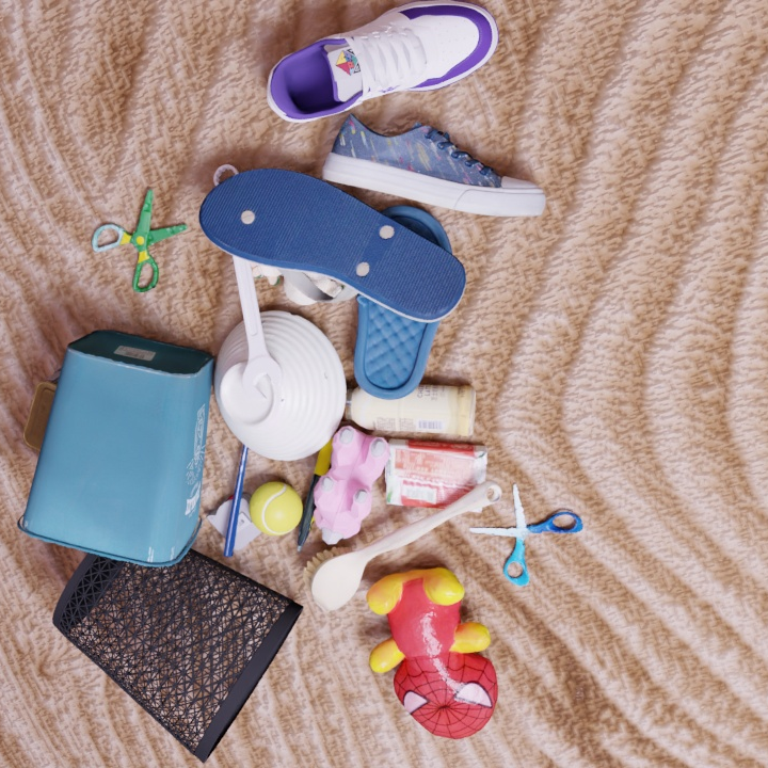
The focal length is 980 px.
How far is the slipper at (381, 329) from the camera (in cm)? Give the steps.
Opposite edges: (415, 207), (383, 398)
Real span across the view ≈ 21.2 cm
Span in pixels = √((415 − 383)² + (398 − 207)²) = 194 px
Distance from the camera = focal length × real span ÷ span in pixels = 980 × 21.2 ÷ 194 = 107.1 cm
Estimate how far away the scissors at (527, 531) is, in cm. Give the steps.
Opposite edges: (506, 578), (573, 511)
Real span across the view ≈ 11.1 cm
Span in pixels = √((573 − 506)² + (578 − 511)²) = 95 px
Distance from the camera = focal length × real span ÷ span in pixels = 980 × 11.1 ÷ 95 = 114.5 cm
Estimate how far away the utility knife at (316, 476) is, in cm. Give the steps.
Opposite edges: (330, 438), (298, 552)
Real span across the view ≈ 14.3 cm
Span in pixels = √((330 − 298)² + (552 − 438)²) = 118 px
Distance from the camera = focal length × real span ÷ span in pixels = 980 × 14.3 ÷ 118 = 118.8 cm
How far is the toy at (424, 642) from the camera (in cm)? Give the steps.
Opposite edges: (435, 567), (435, 735)
Real span across the view ≈ 20.2 cm
Span in pixels = 735 − 567 = 168 px
Distance from the camera = focal length × real span ÷ span in pixels = 980 × 20.2 ÷ 168 = 117.8 cm
